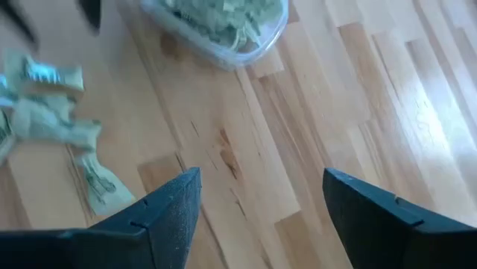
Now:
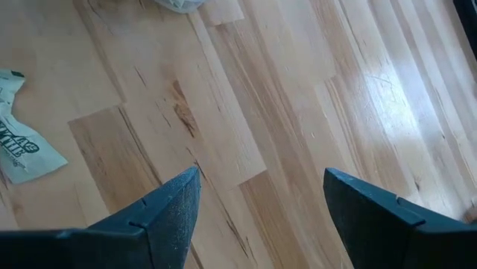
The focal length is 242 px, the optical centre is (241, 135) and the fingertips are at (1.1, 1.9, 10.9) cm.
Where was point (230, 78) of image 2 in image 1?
[270, 125]
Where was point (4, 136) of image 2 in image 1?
[92, 178]
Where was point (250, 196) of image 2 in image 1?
[285, 235]
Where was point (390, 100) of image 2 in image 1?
[428, 141]
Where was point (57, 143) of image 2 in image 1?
[128, 184]
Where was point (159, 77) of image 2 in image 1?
[209, 126]
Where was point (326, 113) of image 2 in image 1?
[360, 157]
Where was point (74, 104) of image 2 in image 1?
[141, 150]
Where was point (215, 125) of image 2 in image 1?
[255, 168]
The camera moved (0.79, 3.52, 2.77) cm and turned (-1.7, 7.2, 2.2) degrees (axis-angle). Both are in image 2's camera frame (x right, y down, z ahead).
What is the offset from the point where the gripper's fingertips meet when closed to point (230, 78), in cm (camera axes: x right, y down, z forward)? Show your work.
Match in image 1: (270, 125)
Lens distortion: small
Without the rotation = (270, 125) rotated by (1.7, -7.2, -2.2) degrees = (239, 117)
Disparity in y = 117 - 78 = 39 px
Pixels from centre = 117 - 135 = -18 px
Depth = (focal length · move down - pixels from centre · move ahead) / disparity = (242 · 3.52 - (-18) · 2.77) / 39 = (851.84 - (-49.86)) / 39 = 901.7 / 39 = 23.1 cm
Right of the camera = (x - centre x) · depth / focal length = (230 - 241) · 23.1 / 242 = -1.1 cm
Down from the camera = (y - centre y) · depth / focal length = (78 - 135) · 23.1 / 242 = -5.4 cm
From the fingertips = (right, down, depth) - fingertips = (-1.1, -5.4, 23.1) - (1.1, 1.9, 10.9) = (-2.2, -7.3, 12.2) cm
Between the fingers? no
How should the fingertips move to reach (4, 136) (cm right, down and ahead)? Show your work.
Match in image 1: (92, 178)
Lens distortion: small
Without the rotation = (92, 178) rotated by (1.7, -7.2, -2.2) degrees = (49, 181)
Disparity in x = 49 - 4 = 45 px
Pixels from centre = 49 - 241 = -192 px
Depth = (focal length · move right - pixels from centre · move ahead) / disparity = (242 · 0.79 - (-192) · 2.77) / 45 = (191.18 - (-531.84)) / 45 = 723.02 / 45 = 16.1 cm
Right of the camera ≈ -16.0 cm
Down from the camera ≈ 0.1 cm
From the fingertips = (right, down, depth) - fingertips = (-16.0, 0.1, 16.1) - (1.1, 1.9, 10.9) = (-17.1, -1.8, 5.2) cm
Between the fingers? no
